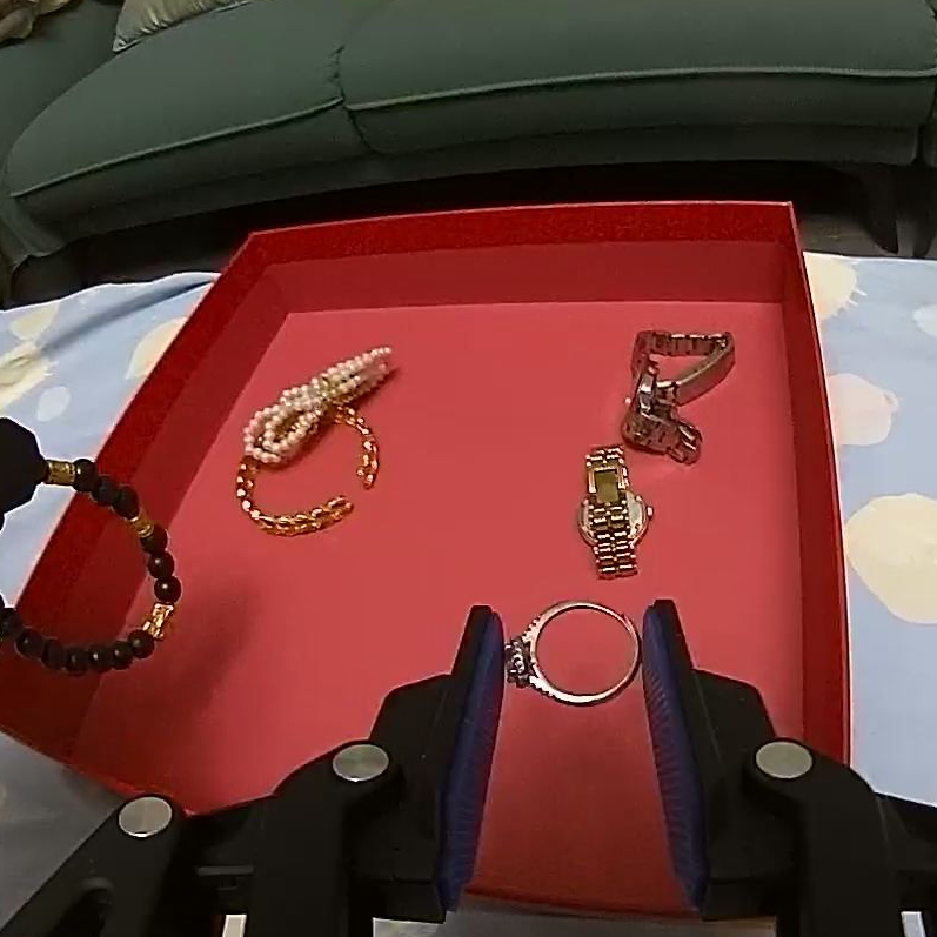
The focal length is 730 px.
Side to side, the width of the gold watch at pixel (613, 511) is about 2.4 cm.
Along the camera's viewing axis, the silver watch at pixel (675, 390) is 25.6 cm out.
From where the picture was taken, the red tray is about 19.0 cm away.
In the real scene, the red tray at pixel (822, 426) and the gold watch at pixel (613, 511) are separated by 7.0 cm, point to point.
